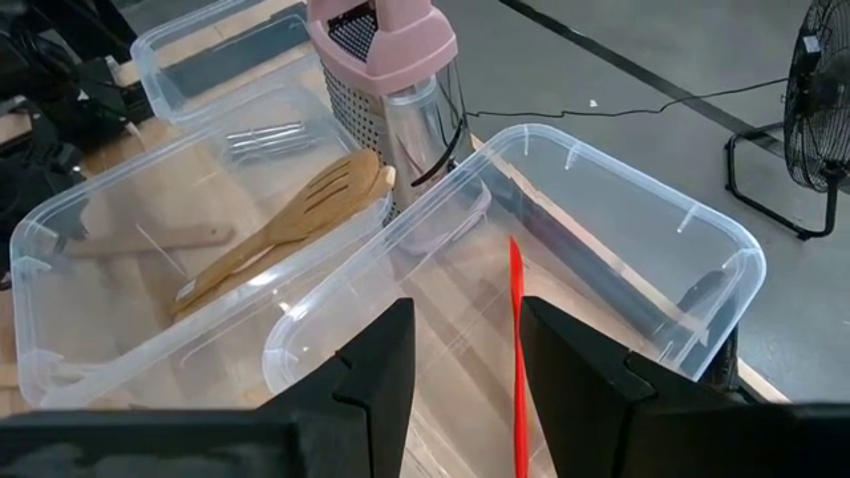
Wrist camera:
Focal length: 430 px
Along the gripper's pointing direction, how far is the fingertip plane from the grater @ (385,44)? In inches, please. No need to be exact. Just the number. 8
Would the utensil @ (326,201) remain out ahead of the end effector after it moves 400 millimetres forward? no
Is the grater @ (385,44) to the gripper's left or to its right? left
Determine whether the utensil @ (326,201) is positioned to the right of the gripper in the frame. no
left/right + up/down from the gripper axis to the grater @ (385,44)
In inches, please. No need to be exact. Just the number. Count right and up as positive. (-2, 3)
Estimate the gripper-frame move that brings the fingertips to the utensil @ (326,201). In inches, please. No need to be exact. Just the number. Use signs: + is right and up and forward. (-3, -1, 8)
